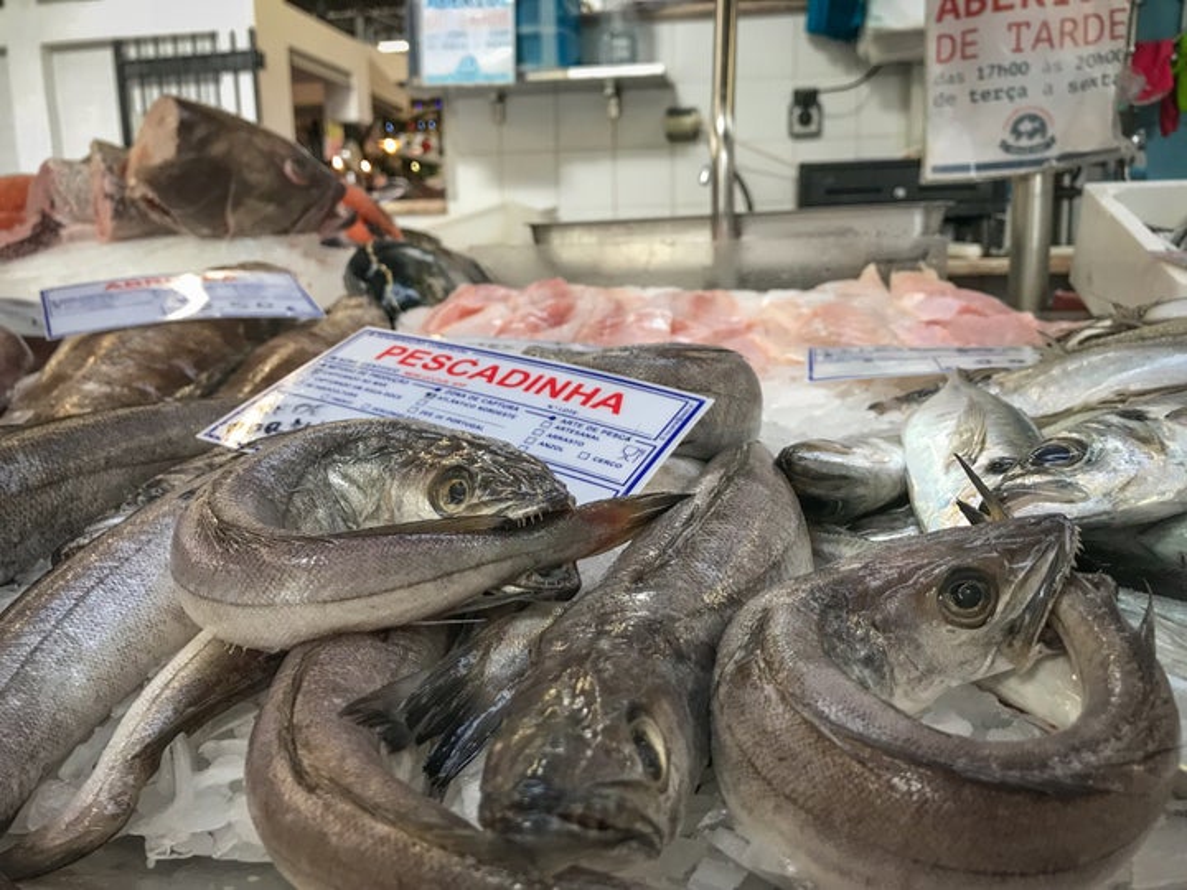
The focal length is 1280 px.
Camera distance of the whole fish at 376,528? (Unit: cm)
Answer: 37.3 centimeters or so.
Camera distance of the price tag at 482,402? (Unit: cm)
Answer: 50.4 centimeters or so.
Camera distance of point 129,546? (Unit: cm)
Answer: 44.3 centimeters or so.
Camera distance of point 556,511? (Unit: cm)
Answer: 38.7 centimeters or so.
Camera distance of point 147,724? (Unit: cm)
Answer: 38.8 centimeters or so.
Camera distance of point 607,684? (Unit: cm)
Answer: 33.1 centimeters or so.
